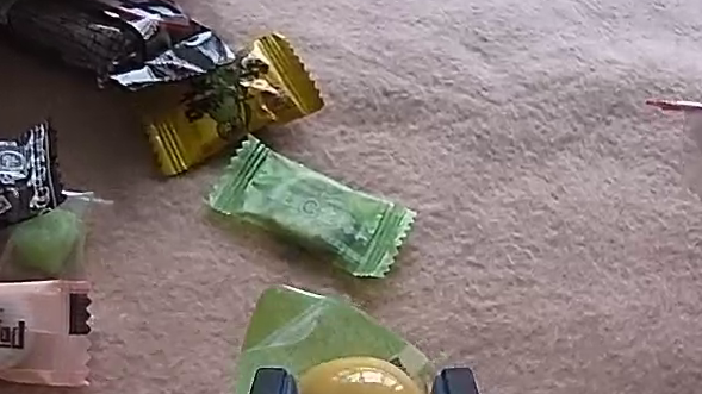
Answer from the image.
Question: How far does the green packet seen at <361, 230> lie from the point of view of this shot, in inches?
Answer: 7.0 in

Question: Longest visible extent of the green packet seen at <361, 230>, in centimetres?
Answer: 4.7 cm

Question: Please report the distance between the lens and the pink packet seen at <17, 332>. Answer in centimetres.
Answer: 13.4 cm

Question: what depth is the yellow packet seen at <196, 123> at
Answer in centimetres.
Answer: 18.5 cm

